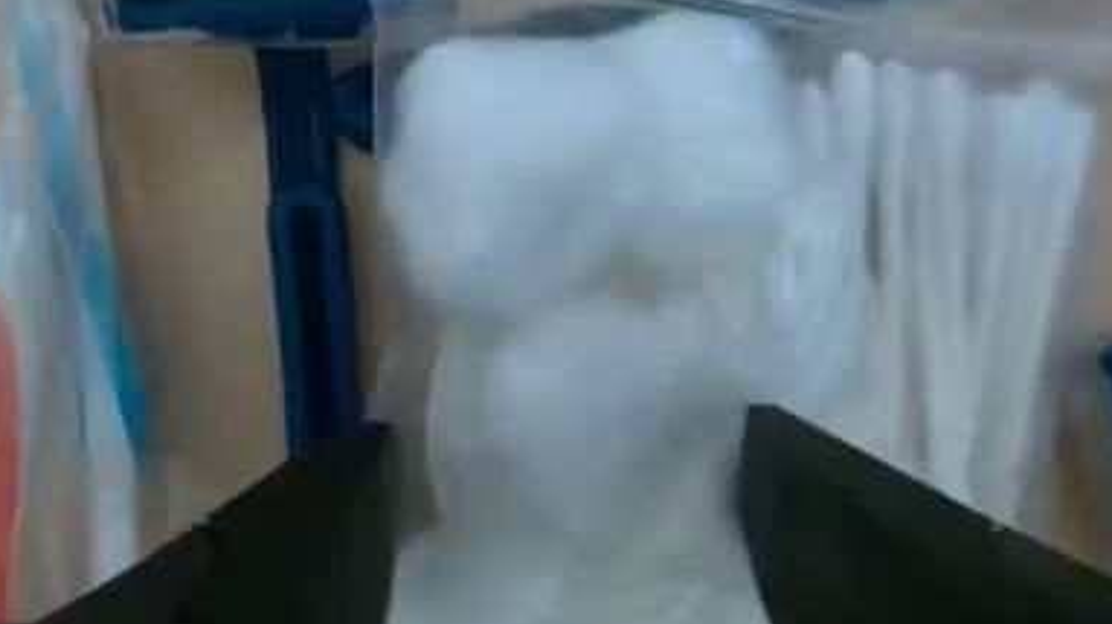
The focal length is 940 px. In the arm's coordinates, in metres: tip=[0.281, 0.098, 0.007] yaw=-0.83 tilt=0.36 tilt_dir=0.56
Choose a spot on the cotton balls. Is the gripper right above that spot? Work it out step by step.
Cotton balls: at (558, 323)
Going straight down, the gripper lands at: (565, 436)
Gap right in the image ≈ -0.001 m
Gap up in the image ≈ 0.013 m
Image right, in the arm's axes = (cos(yaw), sin(yaw)) = (cos(-0.83), sin(-0.83)) = (0.675, -0.738)
Image up, in the arm's axes = (-sin(yaw), cos(yaw)) = (0.738, 0.675)
Move = gap right * image right + gap up * image up = -0.001 * (0.675, -0.738) + 0.013 * (0.738, 0.675) = (0.009, 0.010) m
Target = tip + move = (0.281, 0.098) + (0.009, 0.010) = (0.290, 0.108) m
Distance to move = sqrt(0.009^2 + 0.010^2) = 0.013 m
Lined up (within 0.02 m)? 0.013 < 0.02, so yes
